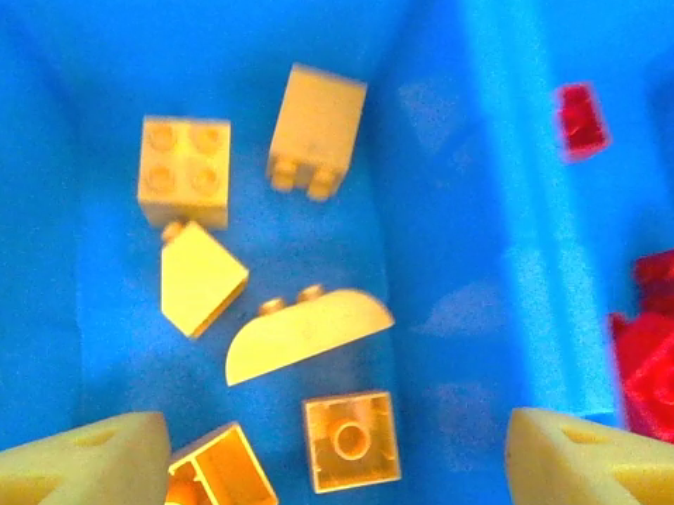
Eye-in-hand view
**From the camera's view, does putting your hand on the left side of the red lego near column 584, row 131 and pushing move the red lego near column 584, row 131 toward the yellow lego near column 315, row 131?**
no

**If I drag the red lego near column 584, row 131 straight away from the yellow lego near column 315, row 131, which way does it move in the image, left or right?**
right

